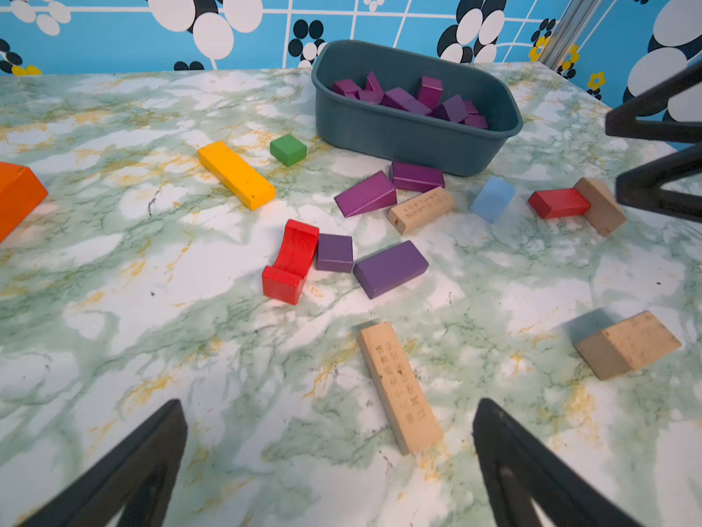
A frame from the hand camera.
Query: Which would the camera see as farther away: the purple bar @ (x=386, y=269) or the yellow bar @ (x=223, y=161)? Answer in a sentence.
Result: For the purple bar @ (x=386, y=269) versus the yellow bar @ (x=223, y=161), the deeper object is the yellow bar.
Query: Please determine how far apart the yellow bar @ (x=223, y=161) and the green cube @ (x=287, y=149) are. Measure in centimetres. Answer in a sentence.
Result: Measured in 3D, the distance from the yellow bar @ (x=223, y=161) to the green cube @ (x=287, y=149) is 7.2 cm.
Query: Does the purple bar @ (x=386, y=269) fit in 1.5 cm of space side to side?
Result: no
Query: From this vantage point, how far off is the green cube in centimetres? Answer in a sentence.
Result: From the lens, the green cube is about 33.1 cm away.
